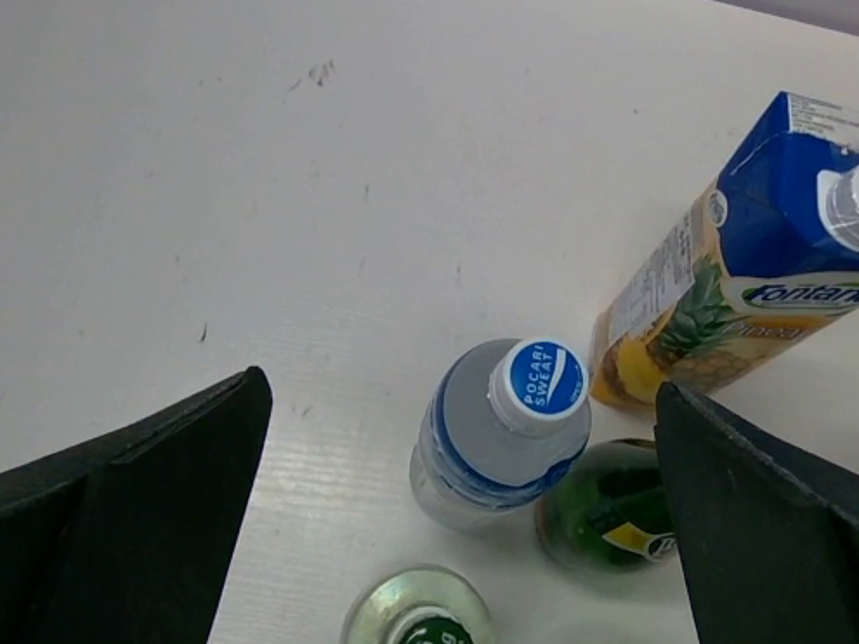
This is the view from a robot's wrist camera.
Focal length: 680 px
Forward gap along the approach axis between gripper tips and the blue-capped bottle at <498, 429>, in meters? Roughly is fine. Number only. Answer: 0.04
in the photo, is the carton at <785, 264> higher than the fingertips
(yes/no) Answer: Yes
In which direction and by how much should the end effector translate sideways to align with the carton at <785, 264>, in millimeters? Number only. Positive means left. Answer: -118
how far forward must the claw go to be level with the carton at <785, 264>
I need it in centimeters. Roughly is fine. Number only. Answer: 10
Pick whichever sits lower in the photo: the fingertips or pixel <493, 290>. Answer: The fingertips
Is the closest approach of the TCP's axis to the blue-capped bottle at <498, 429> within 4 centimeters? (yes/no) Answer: No
